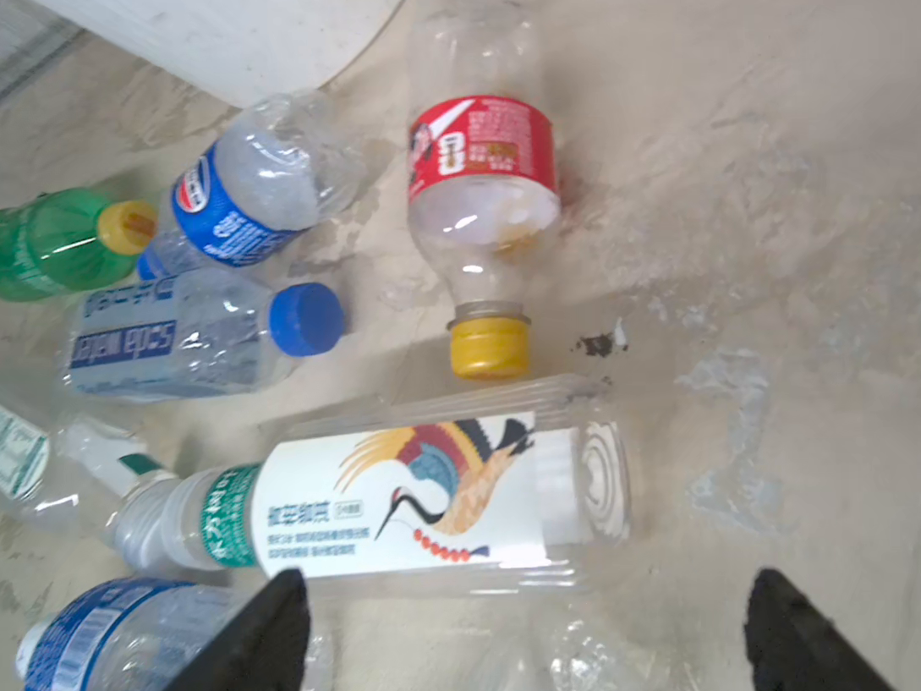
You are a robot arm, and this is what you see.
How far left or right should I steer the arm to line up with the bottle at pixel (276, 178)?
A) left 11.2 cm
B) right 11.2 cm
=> A
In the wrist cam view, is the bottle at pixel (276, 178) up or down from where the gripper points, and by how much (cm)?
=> up 1.2 cm
